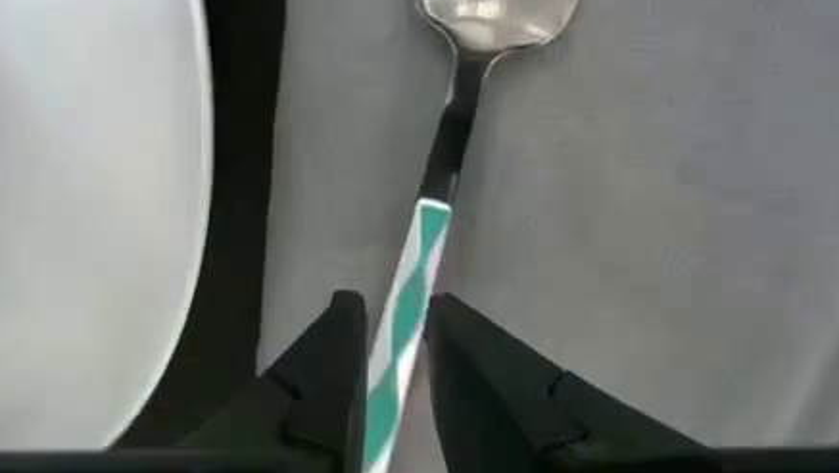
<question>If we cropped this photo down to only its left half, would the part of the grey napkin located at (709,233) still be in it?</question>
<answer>no</answer>
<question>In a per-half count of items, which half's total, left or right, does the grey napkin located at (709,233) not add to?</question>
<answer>left</answer>
